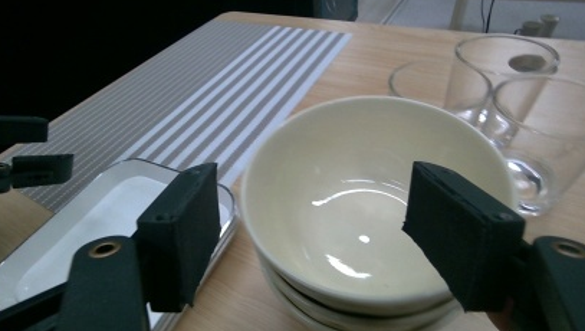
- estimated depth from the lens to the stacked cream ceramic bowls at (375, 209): 0.22 m
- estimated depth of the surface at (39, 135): 0.29 m
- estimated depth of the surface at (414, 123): 0.19 m
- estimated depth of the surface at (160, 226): 0.07 m
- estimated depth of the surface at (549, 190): 0.23 m
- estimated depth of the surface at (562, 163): 0.20 m
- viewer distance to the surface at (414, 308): 0.12 m
